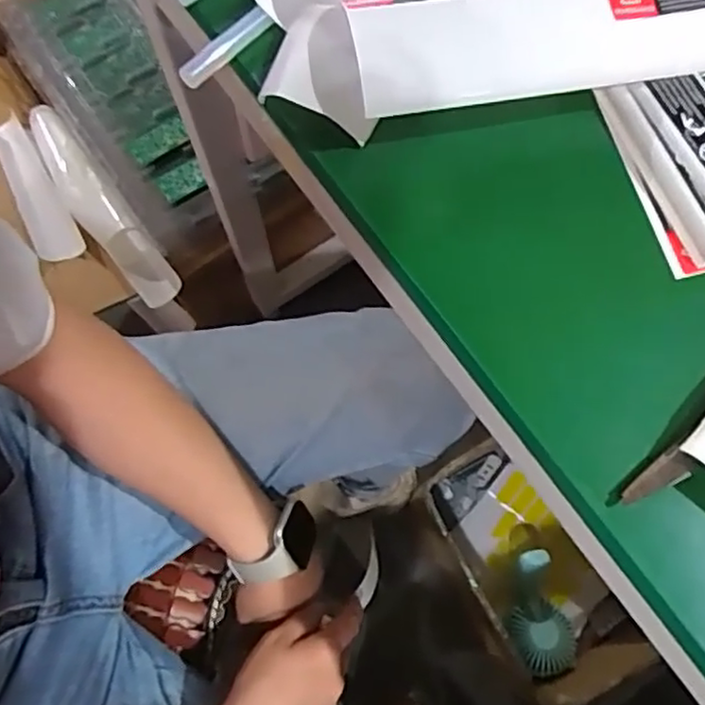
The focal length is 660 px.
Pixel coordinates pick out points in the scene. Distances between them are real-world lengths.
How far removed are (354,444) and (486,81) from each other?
302mm

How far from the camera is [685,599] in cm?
27.1

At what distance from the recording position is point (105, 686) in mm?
448

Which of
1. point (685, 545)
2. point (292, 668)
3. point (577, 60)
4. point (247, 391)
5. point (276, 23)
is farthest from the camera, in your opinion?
point (247, 391)

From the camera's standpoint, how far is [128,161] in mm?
852

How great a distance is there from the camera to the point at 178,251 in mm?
864

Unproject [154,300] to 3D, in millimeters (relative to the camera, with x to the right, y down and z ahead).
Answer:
(-264, -70, 880)

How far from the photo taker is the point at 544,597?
960 mm

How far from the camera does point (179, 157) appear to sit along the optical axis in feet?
2.795

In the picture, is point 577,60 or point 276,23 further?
point 276,23

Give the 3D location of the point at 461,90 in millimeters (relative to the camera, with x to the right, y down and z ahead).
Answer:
(50, -121, 304)

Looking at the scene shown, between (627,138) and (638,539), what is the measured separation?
0.632 ft

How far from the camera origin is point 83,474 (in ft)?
1.549

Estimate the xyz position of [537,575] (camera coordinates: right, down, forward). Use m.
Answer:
(0.272, 0.328, 0.975)

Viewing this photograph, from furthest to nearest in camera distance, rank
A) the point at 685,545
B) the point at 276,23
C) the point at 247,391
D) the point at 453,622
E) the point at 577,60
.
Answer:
the point at 453,622, the point at 247,391, the point at 276,23, the point at 577,60, the point at 685,545

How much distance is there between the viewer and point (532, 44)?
0.308 metres

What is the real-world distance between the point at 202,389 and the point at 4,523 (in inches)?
6.15

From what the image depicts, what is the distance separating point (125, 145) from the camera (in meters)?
0.853

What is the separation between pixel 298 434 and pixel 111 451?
13.4cm

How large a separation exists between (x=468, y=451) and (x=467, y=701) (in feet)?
1.325

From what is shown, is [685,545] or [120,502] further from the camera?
[120,502]

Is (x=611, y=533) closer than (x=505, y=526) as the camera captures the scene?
Yes

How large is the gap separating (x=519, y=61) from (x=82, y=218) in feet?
2.297
